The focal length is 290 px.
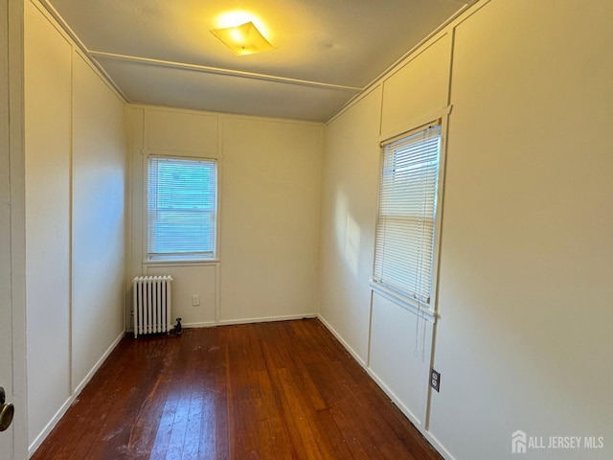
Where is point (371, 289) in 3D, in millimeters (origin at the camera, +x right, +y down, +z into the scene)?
(601, 557, 2730)

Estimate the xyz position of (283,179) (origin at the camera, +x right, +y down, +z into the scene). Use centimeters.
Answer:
(-30, -66, 386)

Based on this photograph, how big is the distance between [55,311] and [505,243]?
2.74 meters

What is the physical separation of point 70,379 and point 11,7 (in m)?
2.40

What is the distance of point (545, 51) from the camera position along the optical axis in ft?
4.25

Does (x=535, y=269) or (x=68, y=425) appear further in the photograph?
(x=68, y=425)

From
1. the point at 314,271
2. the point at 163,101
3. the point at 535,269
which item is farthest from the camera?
the point at 314,271

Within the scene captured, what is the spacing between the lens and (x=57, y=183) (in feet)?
6.35

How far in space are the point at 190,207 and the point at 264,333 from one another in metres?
1.79

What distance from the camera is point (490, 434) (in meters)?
1.50

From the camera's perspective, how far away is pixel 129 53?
2295mm

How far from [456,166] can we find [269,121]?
262cm

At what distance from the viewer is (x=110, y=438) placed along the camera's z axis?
187 centimetres

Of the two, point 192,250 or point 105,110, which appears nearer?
point 105,110

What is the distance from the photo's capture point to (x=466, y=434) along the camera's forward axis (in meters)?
1.65

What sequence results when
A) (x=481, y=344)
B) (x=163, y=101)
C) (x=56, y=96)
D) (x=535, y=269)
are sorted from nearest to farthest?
(x=535, y=269), (x=481, y=344), (x=56, y=96), (x=163, y=101)

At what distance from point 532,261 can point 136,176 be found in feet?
12.1

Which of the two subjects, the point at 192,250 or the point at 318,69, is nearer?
the point at 318,69

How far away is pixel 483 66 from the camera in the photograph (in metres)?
1.60

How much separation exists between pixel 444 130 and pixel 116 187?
10.1 ft

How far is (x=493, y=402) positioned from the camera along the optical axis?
150cm

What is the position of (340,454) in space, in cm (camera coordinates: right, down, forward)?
(21, 138, 181)

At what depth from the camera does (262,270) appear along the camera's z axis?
3.88 m
